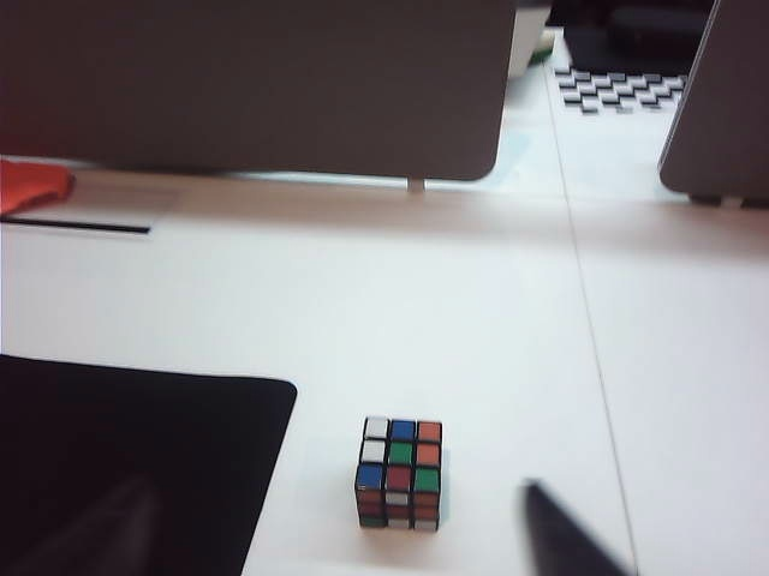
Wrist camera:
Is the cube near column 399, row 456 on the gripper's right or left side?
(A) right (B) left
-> (A) right
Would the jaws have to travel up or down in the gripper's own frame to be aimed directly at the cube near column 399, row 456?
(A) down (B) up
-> (A) down
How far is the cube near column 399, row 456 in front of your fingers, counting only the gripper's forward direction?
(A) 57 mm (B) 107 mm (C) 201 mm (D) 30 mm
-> (C) 201 mm
